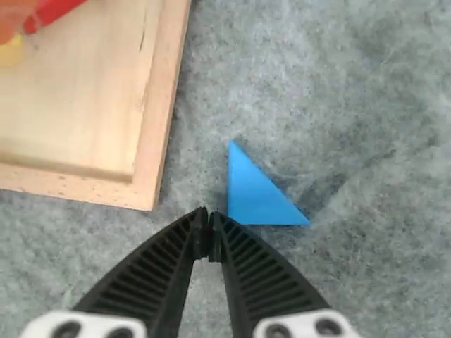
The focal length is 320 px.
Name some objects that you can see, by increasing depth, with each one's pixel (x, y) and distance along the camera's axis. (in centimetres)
1. yellow block: [10, 52]; 12.7 cm
2. wooden tray: [86, 113]; 12.9 cm
3. blue triangle block: [254, 199]; 13.0 cm

